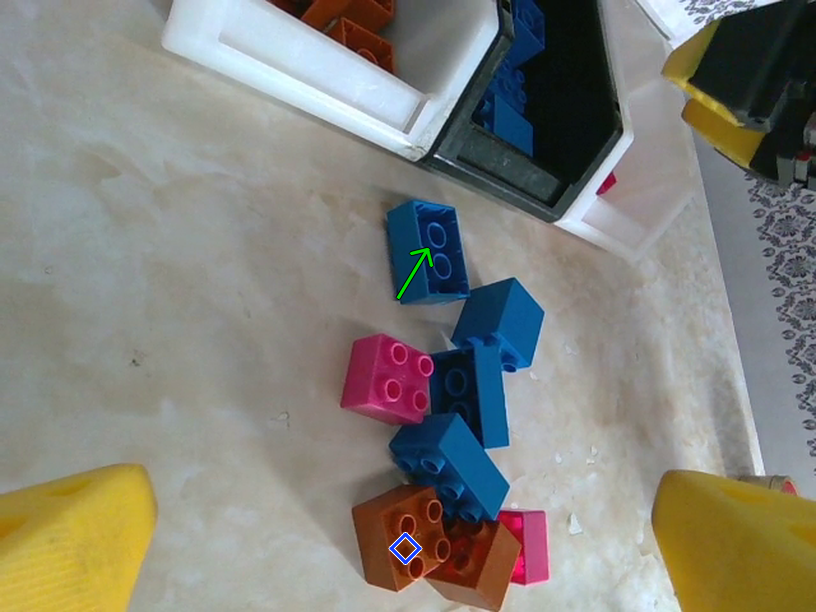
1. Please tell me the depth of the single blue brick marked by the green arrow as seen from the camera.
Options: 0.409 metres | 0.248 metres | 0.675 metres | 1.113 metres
0.248 metres
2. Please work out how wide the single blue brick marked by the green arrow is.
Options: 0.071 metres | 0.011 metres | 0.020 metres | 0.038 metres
0.038 metres
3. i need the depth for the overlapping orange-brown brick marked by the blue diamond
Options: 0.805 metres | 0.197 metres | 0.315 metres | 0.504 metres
0.197 metres
